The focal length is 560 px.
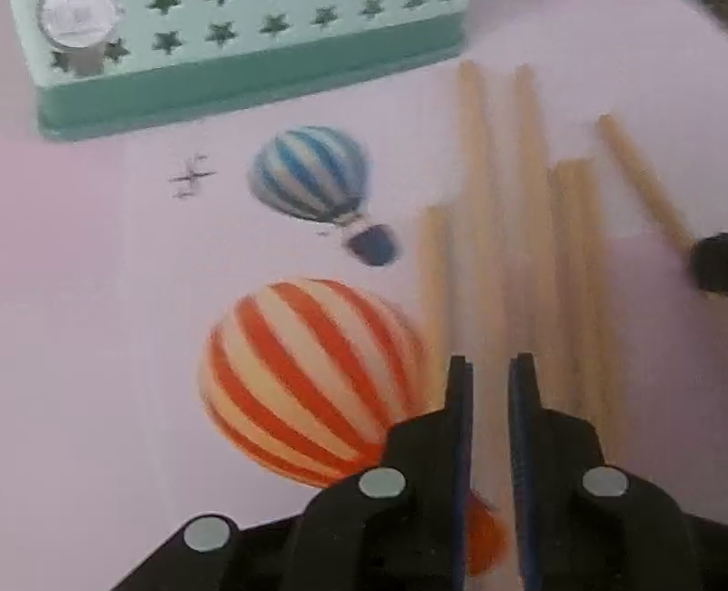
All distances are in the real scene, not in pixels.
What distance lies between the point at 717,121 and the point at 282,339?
0.23m

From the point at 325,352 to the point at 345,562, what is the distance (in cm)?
9.1

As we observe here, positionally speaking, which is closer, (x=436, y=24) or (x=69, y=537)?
(x=69, y=537)

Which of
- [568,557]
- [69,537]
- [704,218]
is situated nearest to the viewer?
[568,557]

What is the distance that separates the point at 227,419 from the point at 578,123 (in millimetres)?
177

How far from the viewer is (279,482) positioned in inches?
5.39

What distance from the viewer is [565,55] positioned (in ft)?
0.77

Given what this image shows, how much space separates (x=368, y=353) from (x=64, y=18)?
0.467 ft

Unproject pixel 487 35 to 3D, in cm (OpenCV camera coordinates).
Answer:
(5.5, -12.2, 23.7)

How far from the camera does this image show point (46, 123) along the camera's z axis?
0.18 meters

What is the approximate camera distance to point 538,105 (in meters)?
0.22

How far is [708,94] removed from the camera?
9.24 inches

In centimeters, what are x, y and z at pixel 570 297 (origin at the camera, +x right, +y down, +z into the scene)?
(6.6, 0.1, 17.1)

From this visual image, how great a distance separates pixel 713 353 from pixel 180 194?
18.8 cm

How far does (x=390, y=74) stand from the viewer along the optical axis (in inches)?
8.51

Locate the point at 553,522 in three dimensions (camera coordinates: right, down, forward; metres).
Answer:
(0.026, 0.034, 0.074)

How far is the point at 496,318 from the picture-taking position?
165 mm

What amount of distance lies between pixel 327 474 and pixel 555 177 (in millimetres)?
134

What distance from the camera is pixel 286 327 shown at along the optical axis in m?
0.16

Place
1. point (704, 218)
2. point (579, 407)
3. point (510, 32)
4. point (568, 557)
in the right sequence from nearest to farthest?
point (568, 557), point (579, 407), point (704, 218), point (510, 32)

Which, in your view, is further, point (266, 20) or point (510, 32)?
point (510, 32)

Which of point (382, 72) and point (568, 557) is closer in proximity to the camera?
point (568, 557)

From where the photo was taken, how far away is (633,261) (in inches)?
7.06
